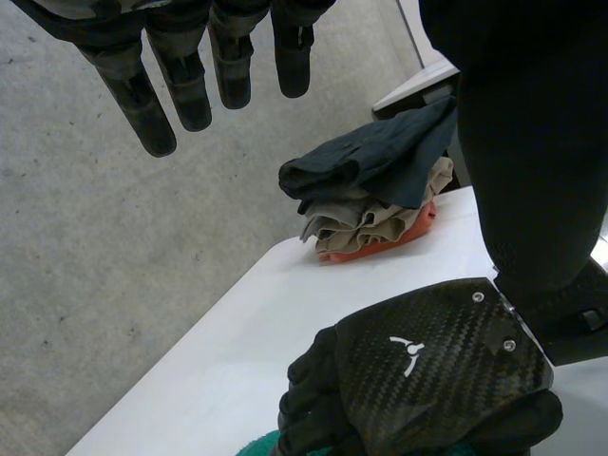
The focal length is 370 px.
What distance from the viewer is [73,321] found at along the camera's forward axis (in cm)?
60.1

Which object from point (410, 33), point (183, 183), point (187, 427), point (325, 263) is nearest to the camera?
point (187, 427)

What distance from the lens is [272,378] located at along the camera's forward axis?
463mm

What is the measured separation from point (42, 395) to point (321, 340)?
544 millimetres

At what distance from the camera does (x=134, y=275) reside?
0.696m

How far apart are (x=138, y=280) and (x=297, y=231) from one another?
1.663 feet

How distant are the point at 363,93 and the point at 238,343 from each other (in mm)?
1407

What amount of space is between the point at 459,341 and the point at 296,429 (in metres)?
0.096

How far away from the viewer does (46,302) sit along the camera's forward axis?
1.892ft

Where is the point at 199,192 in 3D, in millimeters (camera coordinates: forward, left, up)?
(854, 242, 89)

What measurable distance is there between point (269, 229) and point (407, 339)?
83.9 cm

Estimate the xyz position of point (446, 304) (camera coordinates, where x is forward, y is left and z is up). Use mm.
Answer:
(193, -73, -38)

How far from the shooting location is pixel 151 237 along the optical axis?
738 mm

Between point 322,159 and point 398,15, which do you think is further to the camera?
point 398,15

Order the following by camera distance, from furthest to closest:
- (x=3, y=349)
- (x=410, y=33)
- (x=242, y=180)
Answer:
(x=410, y=33) → (x=242, y=180) → (x=3, y=349)

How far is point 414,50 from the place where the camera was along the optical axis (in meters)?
2.390

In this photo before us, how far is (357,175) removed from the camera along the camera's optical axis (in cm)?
55.1

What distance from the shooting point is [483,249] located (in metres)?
0.495

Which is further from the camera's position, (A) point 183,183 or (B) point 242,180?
(B) point 242,180

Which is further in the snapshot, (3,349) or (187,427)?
(3,349)

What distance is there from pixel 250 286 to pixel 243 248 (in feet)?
0.478

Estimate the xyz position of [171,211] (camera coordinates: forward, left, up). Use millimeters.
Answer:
(787, 282, 42)

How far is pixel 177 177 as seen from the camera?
0.816 meters
